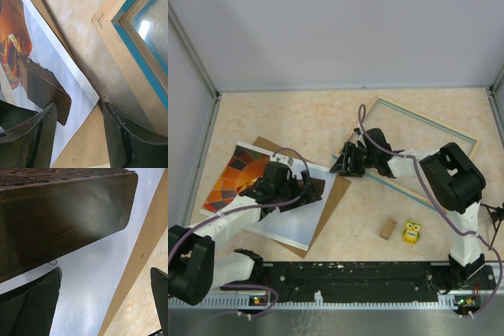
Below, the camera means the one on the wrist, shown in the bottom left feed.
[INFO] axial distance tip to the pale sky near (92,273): 1.4 centimetres
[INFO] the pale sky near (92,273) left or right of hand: left
